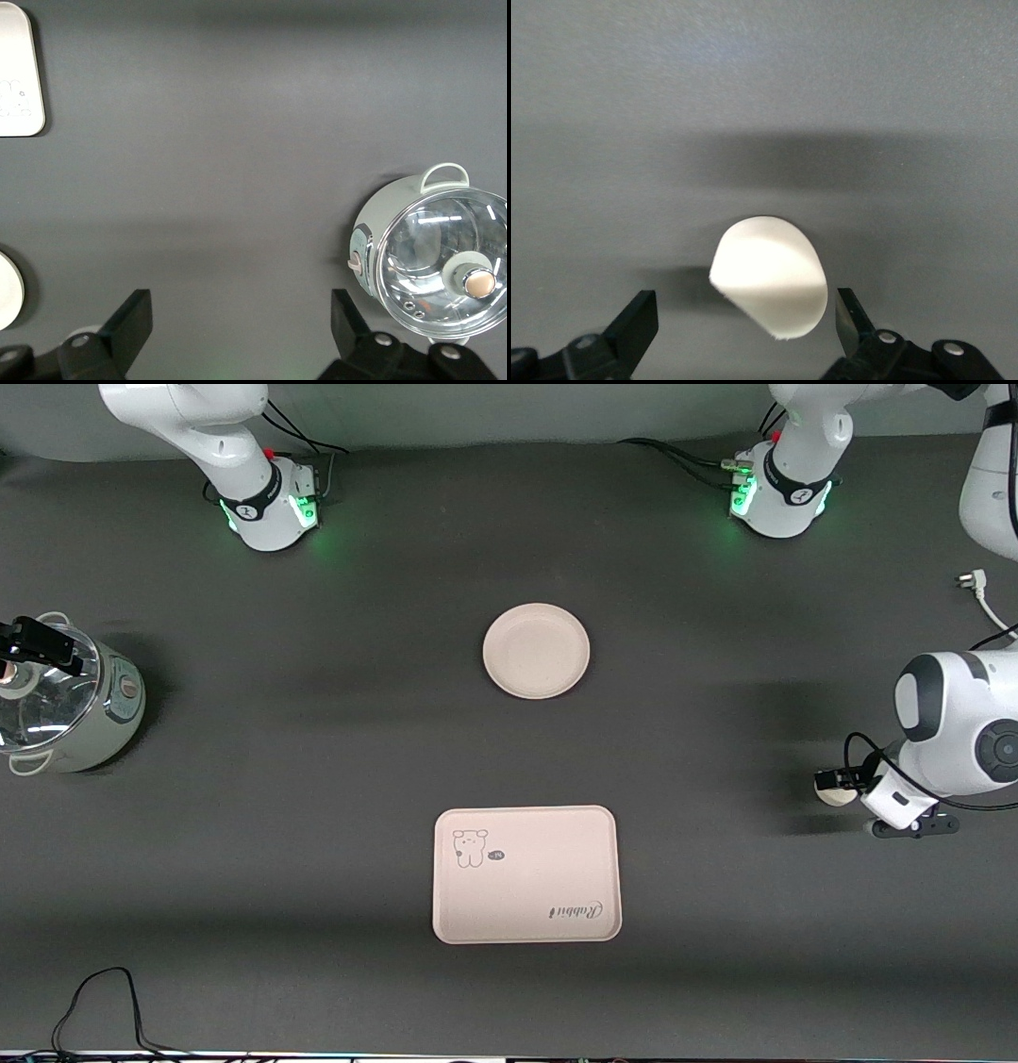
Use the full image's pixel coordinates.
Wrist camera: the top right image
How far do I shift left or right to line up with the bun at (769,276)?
Right by 1.2 centimetres
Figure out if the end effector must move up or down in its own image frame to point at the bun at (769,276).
Up
